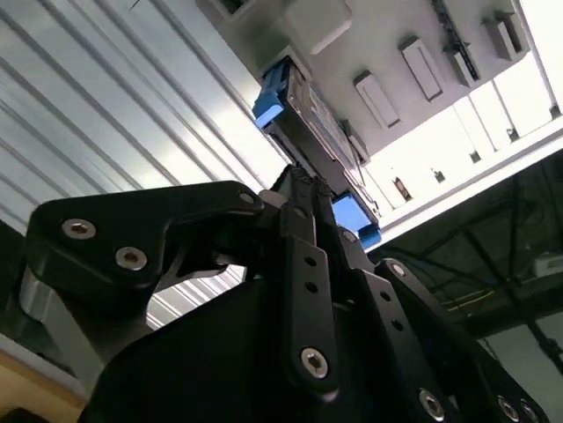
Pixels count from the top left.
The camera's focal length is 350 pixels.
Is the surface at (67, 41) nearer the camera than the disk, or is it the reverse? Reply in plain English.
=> Going with the disk.
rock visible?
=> Nope
